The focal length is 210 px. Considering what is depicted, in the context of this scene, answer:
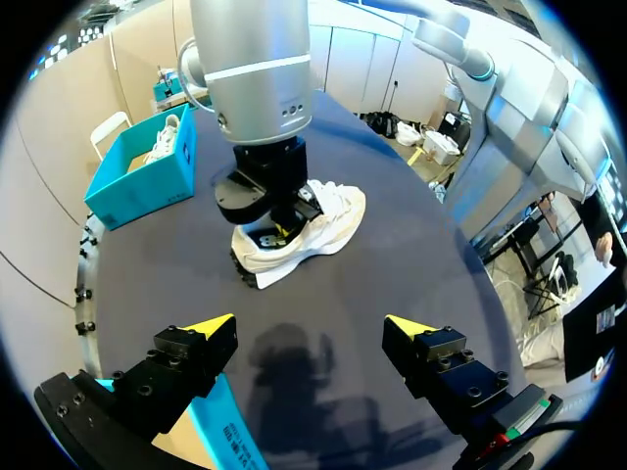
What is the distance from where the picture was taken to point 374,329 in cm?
32.9

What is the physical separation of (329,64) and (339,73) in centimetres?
16.7

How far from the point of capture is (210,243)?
1.288 feet

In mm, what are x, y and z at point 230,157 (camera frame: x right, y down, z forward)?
(-238, -244, 544)

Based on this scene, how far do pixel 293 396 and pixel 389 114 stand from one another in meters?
2.800

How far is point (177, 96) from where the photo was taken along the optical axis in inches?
44.94

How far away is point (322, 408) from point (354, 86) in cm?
260.8

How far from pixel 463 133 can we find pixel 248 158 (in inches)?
110.42

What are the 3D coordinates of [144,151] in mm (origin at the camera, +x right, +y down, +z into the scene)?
(-647, -343, 551)

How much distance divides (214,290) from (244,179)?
0.223 meters

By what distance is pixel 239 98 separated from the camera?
12.8cm

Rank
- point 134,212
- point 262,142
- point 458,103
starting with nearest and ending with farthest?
1. point 262,142
2. point 134,212
3. point 458,103

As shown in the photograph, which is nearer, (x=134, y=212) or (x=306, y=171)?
(x=306, y=171)

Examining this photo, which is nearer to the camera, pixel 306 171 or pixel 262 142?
pixel 262 142

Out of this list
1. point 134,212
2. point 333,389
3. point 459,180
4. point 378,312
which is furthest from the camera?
point 459,180

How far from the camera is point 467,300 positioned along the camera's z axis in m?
0.363

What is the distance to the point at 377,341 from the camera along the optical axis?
0.318 m

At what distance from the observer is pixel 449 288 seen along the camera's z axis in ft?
1.237

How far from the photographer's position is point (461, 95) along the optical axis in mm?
1649

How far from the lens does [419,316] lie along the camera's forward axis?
0.343 meters

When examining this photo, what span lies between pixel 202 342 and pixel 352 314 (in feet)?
1.012

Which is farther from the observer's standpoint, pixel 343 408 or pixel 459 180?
pixel 459 180

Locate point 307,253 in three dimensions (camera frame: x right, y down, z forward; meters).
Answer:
(-0.008, 0.023, 0.365)
